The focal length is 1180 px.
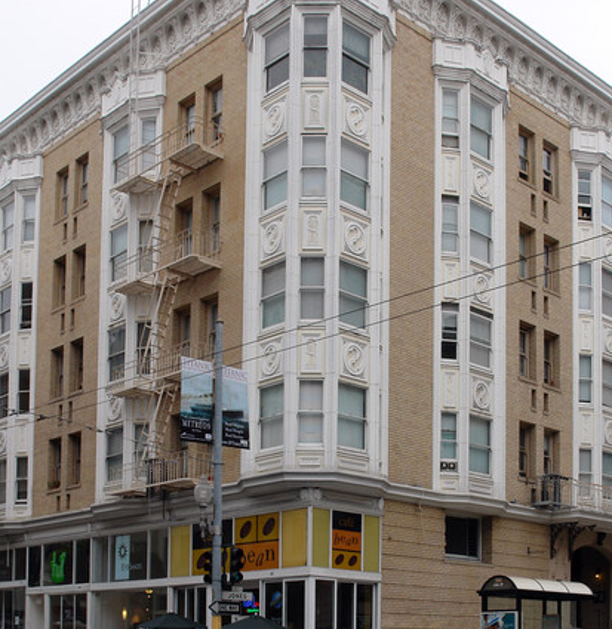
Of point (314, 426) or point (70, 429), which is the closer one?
point (314, 426)

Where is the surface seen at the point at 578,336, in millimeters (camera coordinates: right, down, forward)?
(8910, 723, 38182)

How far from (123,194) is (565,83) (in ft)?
49.4

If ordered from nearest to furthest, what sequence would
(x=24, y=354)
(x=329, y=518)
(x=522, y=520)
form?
(x=329, y=518)
(x=522, y=520)
(x=24, y=354)

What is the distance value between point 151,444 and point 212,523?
18.1 feet

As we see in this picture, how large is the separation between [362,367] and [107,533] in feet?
37.1

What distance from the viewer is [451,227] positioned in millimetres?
33989

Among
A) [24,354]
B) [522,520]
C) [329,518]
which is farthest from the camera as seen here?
[24,354]

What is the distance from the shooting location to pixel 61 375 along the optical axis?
40997mm

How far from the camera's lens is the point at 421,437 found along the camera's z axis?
3179 centimetres

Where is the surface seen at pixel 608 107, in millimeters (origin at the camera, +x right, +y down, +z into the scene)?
(10598, -7270, 41219)

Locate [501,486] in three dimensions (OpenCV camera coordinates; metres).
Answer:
(5.65, 4.96, 33.67)

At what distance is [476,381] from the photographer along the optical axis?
110 feet

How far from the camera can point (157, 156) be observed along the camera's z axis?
118 feet

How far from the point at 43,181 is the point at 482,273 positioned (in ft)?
57.8

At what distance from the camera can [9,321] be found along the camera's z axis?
1722 inches

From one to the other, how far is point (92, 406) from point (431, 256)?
12.5 m

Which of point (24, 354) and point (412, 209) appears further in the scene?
point (24, 354)

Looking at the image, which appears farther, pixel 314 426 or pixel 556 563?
pixel 556 563

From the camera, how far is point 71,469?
39.2 m

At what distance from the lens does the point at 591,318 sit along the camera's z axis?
38529 millimetres

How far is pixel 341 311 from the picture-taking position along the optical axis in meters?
30.2

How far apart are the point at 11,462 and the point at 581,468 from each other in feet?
65.9
